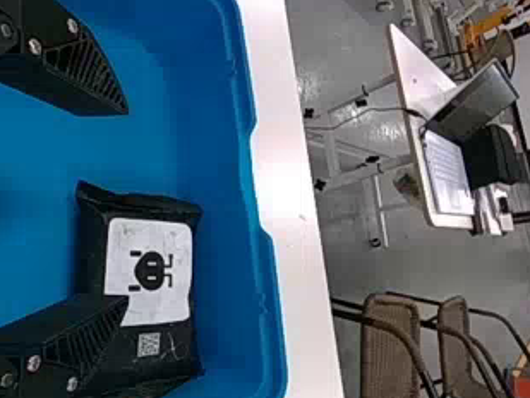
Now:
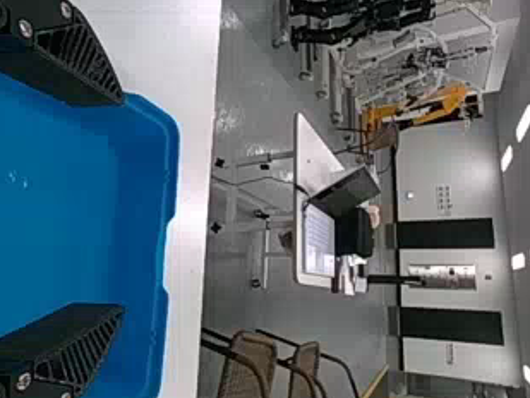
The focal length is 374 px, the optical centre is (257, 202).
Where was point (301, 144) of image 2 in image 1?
[401, 61]
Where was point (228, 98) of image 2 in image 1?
[303, 50]
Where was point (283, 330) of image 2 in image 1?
[417, 289]
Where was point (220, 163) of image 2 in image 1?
[309, 114]
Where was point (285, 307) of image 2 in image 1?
[413, 265]
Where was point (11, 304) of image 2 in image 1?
[47, 276]
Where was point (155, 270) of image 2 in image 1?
[244, 204]
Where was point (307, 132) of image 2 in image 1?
[406, 45]
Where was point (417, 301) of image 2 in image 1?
out of view
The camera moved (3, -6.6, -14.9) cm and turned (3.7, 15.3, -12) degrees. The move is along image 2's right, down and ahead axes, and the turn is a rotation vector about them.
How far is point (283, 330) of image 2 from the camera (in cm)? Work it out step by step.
Match in image 1: (417, 289)
Lens distortion: small
Corrected for the turn = (417, 289) rotated by (-3.7, -15.3, 12) degrees = (289, 328)
Disparity in x = 289 - 283 = 6 px, too small to triangulate
Depth ≈ 283.5 cm
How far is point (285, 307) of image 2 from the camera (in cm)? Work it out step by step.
Match in image 1: (413, 265)
Lens distortion: small
Corrected for the turn = (413, 265) rotated by (-3.7, -15.3, 12) degrees = (290, 305)
Disparity in x = 290 - 285 = 5 px, too small to triangulate
Depth ≈ 289.6 cm
